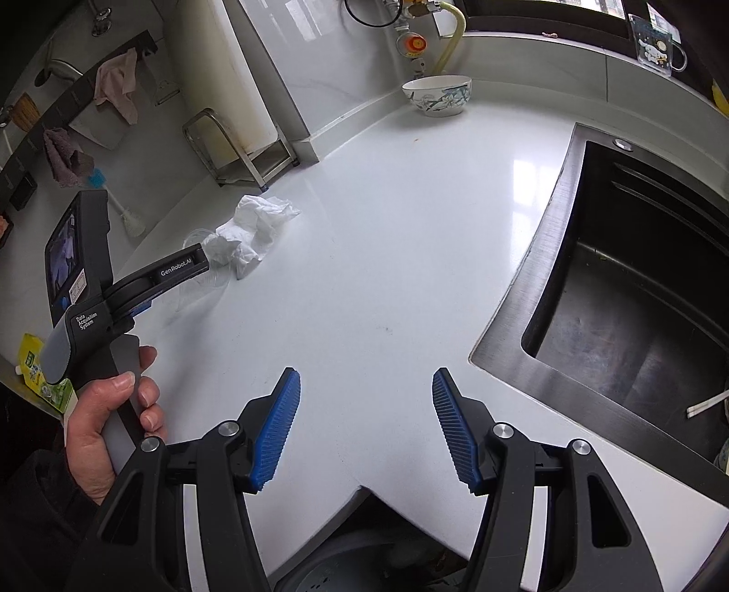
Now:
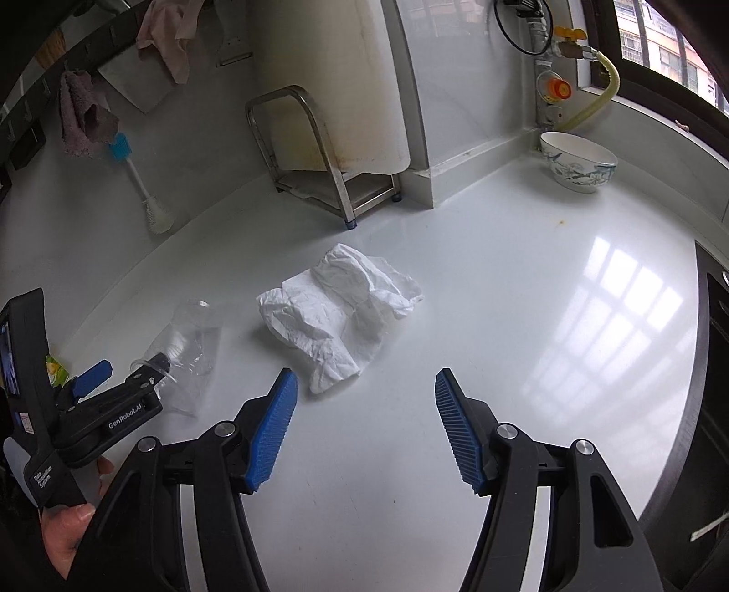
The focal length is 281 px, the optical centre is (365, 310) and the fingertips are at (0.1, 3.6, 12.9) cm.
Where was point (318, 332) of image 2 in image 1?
[234, 243]
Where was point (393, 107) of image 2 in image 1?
[258, 104]
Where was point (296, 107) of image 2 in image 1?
[211, 122]
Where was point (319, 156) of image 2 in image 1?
[233, 150]
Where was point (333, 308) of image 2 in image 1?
[246, 233]
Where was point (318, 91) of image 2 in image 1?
[220, 108]
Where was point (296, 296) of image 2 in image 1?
[222, 231]
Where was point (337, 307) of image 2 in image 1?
[248, 232]
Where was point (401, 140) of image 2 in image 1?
[267, 122]
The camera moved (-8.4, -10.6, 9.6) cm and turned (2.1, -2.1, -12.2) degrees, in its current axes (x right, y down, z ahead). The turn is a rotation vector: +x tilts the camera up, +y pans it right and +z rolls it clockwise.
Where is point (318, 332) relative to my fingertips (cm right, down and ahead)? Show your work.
In image 1: (234, 243)
Lens distortion: too large to triangulate
Depth by eye: about 18.9 cm
Right of the camera = (x - centre x) * depth / focal length = (318 - 365) * 18.9 / 281 = -3.2 cm
Down from the camera = (y - centre y) * depth / focal length = (332 - 310) * 18.9 / 281 = 1.5 cm
Offset = (right, down, depth) - fingertips = (-3.2, 1.5, 18.9) - (0.1, 3.6, 12.9) = (-3.3, -2.1, 6.0) cm
Between the fingers? no
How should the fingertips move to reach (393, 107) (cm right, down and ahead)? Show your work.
In image 1: (258, 104)
Lens distortion: too large to triangulate
Depth by eye: about 16.5 cm
Right of the camera: about 2.0 cm
Down from the camera: about -14.9 cm
Offset = (right, down, depth) - fingertips = (2.0, -14.9, 16.5) - (0.1, 3.6, 12.9) = (1.9, -18.5, 3.6) cm
Between the fingers? no
